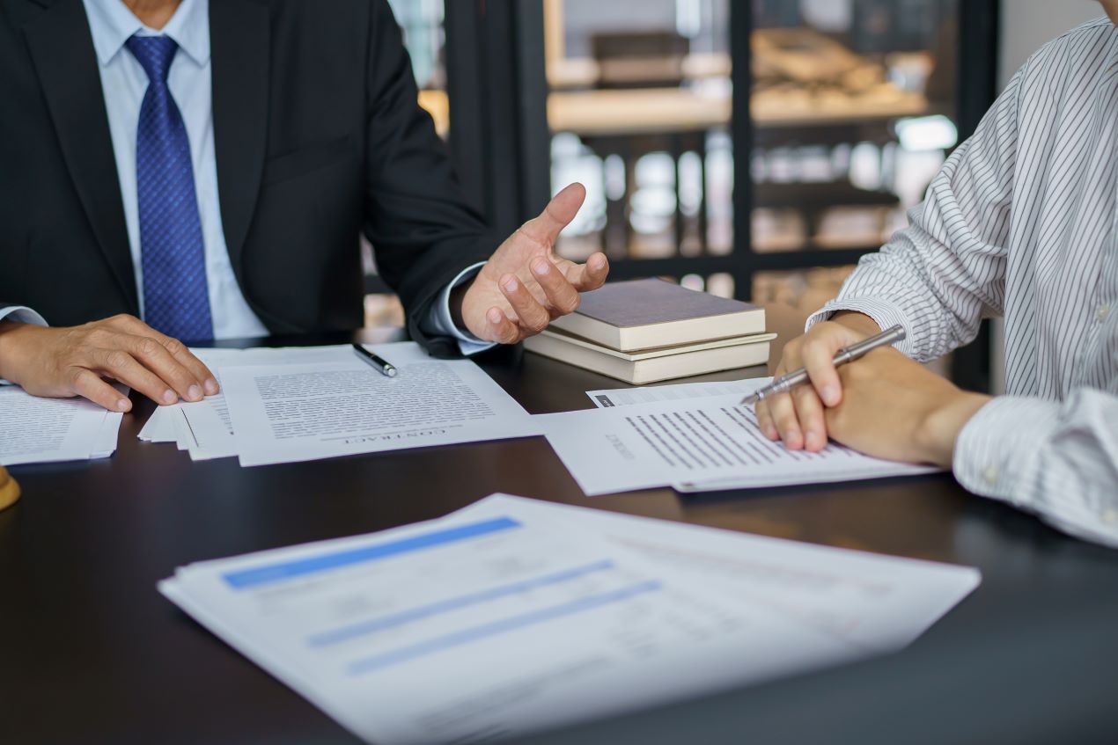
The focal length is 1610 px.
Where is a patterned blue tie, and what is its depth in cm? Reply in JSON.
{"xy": [168, 206], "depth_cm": 172.1}
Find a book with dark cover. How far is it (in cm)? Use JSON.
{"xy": [658, 315], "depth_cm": 138.0}
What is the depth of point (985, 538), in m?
0.96
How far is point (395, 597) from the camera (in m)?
0.87
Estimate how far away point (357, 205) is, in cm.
185.4
